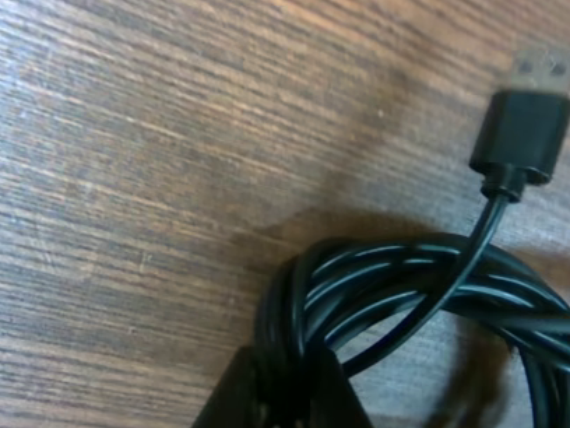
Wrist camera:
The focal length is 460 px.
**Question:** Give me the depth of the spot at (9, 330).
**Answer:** 9 cm

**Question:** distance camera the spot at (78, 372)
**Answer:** 9 cm

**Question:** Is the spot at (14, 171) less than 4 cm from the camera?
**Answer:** no

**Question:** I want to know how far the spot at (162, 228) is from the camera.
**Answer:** 10 cm

